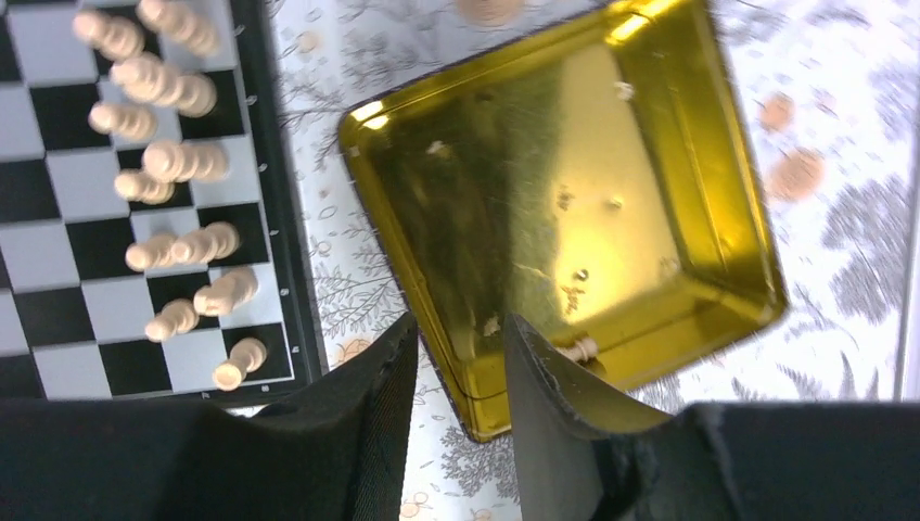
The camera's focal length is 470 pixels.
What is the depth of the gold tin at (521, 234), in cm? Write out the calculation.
Real size ≈ 18.5 cm
Edge pixels: (399, 282), (748, 146)
Apparent size = sqrt((748 - 399)^2 + (282 - 146)^2) = 375 px
Depth = focal length * real size / apparent size = 470 * 18.5 / 375 = 23.2 cm
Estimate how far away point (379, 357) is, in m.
0.103
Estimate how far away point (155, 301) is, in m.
0.238
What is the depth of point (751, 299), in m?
0.243
